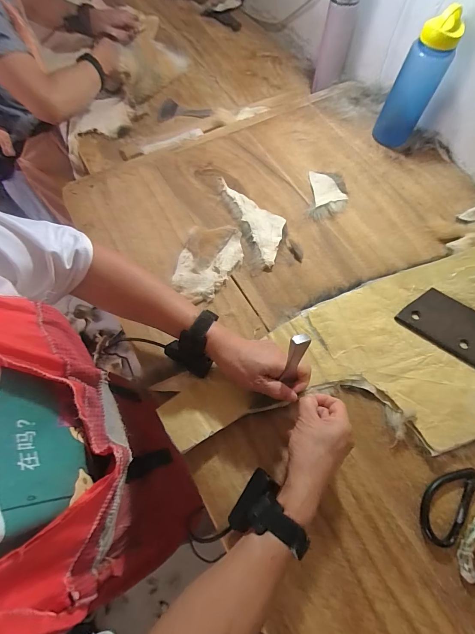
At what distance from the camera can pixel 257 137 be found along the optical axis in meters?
0.719

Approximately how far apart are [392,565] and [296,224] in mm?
549

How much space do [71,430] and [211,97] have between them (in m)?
0.897

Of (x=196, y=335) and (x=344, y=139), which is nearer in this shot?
(x=196, y=335)

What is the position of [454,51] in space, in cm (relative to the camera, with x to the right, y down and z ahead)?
(38.7, -47.4, 55.9)

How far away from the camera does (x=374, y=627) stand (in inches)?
14.42

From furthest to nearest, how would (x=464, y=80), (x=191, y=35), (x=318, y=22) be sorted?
(x=191, y=35) > (x=318, y=22) > (x=464, y=80)

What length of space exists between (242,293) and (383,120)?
56.2 cm

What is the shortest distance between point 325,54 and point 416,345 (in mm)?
823

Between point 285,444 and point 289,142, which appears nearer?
point 285,444

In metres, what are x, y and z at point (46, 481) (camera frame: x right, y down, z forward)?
(-0.148, 0.127, 0.242)

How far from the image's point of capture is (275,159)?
70.2cm

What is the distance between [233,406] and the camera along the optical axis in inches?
17.53

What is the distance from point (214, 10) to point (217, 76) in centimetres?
35.6

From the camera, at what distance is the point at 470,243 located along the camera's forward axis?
57.0 centimetres

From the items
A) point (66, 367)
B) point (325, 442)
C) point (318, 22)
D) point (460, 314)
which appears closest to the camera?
point (66, 367)

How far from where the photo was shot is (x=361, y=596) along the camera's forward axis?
37.8 centimetres

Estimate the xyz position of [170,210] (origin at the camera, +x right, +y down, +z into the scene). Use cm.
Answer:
(-13.3, -21.3, 62.5)

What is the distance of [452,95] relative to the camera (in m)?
0.644

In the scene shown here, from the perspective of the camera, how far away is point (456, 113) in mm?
659

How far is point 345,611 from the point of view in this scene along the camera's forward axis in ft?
1.218

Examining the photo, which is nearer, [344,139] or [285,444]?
[285,444]

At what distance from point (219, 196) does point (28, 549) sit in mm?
596
